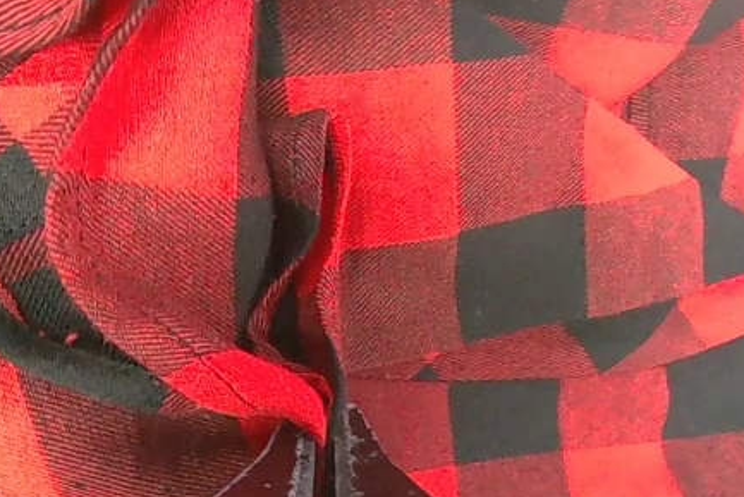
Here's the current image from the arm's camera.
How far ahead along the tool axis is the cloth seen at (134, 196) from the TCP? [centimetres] 1.2
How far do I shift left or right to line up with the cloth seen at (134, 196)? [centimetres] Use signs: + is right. -3.3
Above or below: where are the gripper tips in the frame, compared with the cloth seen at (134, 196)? below
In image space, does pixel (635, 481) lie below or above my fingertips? below
